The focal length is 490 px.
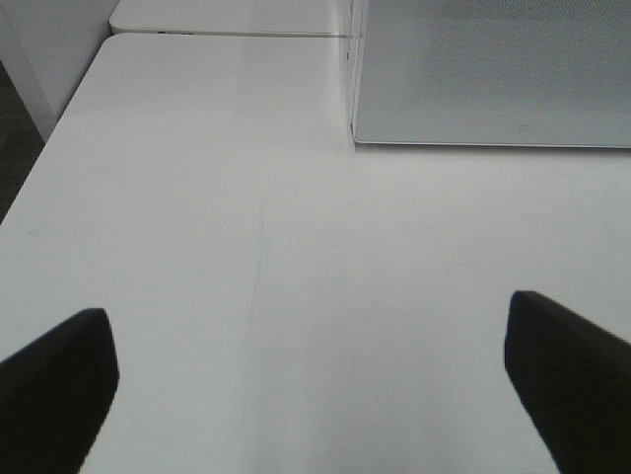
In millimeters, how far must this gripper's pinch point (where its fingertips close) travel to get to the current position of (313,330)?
288

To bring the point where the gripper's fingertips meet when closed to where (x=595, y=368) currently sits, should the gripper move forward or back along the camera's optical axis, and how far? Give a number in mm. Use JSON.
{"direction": "back", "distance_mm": 32}

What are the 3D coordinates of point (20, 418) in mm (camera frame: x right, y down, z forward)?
(-50, 35, 84)

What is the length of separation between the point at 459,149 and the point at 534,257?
15.1 centimetres

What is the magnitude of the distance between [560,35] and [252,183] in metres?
0.318

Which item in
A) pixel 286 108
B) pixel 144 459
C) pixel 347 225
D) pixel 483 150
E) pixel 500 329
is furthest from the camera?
pixel 286 108

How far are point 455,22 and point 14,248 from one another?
0.448 meters

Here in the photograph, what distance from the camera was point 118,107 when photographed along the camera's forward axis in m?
0.591

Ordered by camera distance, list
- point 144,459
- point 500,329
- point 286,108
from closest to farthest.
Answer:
point 144,459, point 500,329, point 286,108

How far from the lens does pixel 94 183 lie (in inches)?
20.05

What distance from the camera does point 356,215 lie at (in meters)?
0.481

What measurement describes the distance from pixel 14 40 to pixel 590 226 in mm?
601

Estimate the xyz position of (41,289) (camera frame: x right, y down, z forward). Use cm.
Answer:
(-23.6, 6.5, 42.6)

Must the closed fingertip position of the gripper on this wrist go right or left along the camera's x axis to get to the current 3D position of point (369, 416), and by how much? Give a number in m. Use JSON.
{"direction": "right", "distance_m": 0.041}

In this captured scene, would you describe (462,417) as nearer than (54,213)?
Yes

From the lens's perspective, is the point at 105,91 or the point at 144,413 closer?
the point at 144,413

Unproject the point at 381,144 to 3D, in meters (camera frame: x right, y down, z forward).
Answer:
(0.076, -0.079, 0.547)

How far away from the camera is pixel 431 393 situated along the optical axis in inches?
14.52

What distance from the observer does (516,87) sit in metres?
0.478

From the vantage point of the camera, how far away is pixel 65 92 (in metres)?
0.594

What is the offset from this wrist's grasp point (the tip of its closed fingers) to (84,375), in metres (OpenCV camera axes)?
(-0.049, 0.003, -0.015)

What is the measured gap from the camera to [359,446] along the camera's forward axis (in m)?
0.344

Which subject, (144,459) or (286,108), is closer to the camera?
(144,459)

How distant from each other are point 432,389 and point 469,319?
0.071m

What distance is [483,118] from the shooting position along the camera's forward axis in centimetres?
50.7

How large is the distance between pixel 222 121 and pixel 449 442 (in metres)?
0.408

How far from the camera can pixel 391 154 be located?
537mm
